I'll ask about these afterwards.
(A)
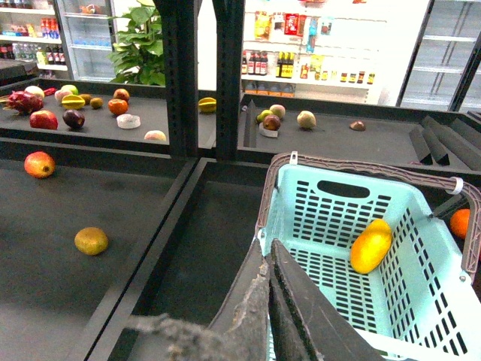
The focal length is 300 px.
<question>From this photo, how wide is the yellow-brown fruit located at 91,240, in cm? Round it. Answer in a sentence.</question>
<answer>A grasp on the yellow-brown fruit located at 91,240 requires a jaw opening of about 7 cm.</answer>
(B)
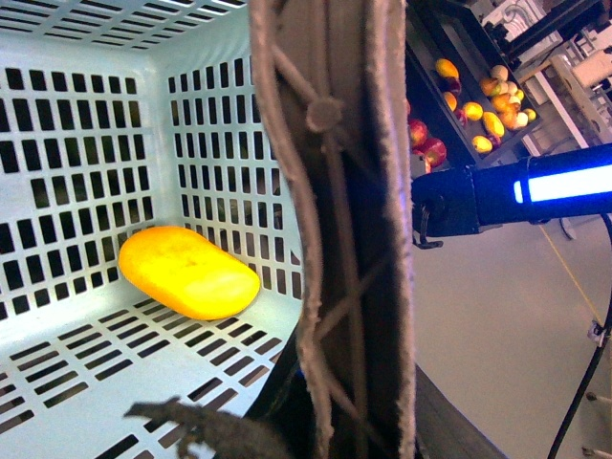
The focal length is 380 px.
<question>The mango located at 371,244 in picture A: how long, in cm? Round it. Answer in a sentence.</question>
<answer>The actual length of the mango located at 371,244 in picture A is close to 11 cm.</answer>
